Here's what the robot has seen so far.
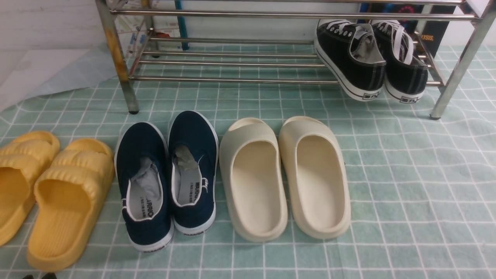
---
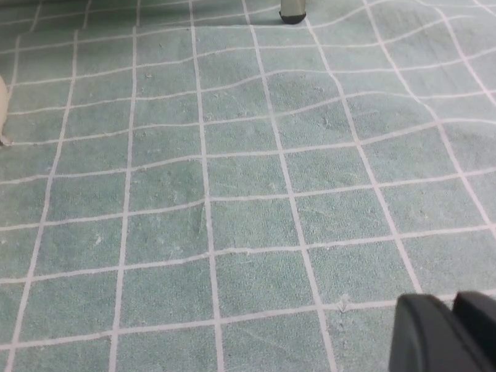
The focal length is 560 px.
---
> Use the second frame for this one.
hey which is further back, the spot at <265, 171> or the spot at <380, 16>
The spot at <380, 16>.
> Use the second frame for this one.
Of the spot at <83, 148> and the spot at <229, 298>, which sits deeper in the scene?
The spot at <83, 148>.
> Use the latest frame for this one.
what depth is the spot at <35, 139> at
About 390 millimeters.
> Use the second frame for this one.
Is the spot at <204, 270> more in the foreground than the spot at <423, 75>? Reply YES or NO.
YES.
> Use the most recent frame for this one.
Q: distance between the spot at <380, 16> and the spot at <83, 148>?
About 274 millimeters.
